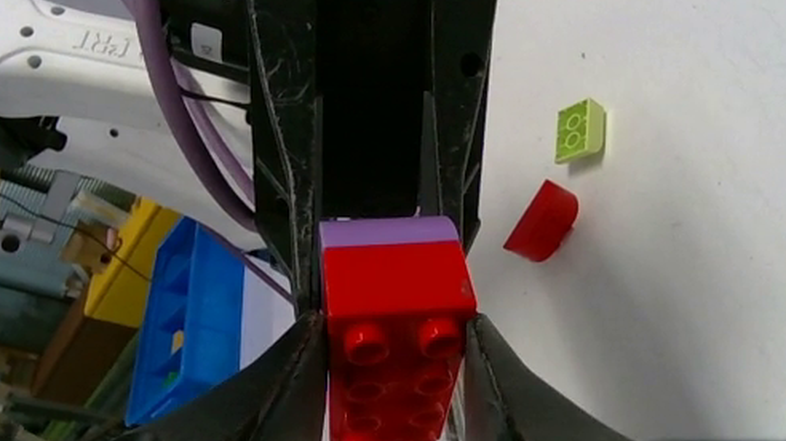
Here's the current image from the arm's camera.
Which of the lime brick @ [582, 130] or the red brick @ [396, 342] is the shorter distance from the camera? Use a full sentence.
Of the lime brick @ [582, 130] and the red brick @ [396, 342], nearest the camera position is the red brick.
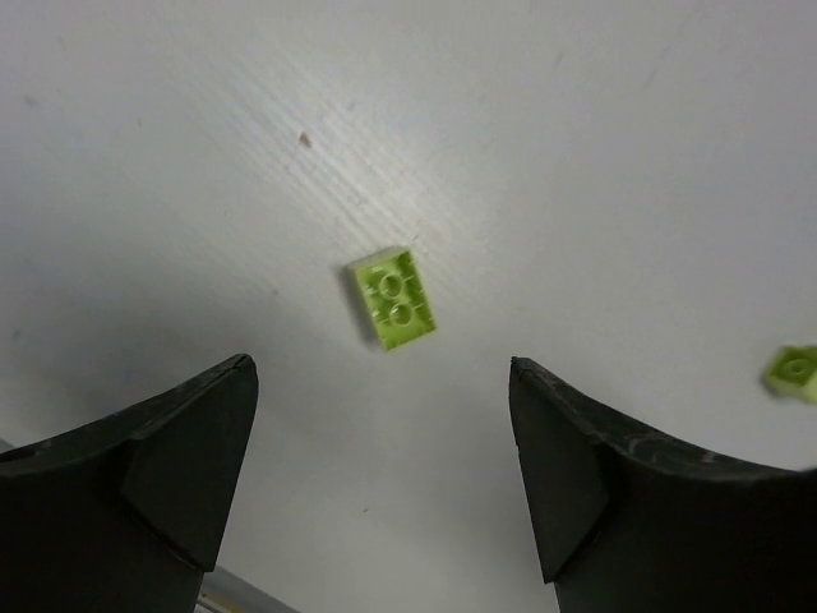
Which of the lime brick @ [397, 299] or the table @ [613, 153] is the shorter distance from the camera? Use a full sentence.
Of the lime brick @ [397, 299] and the table @ [613, 153], nearest the camera position is the lime brick.
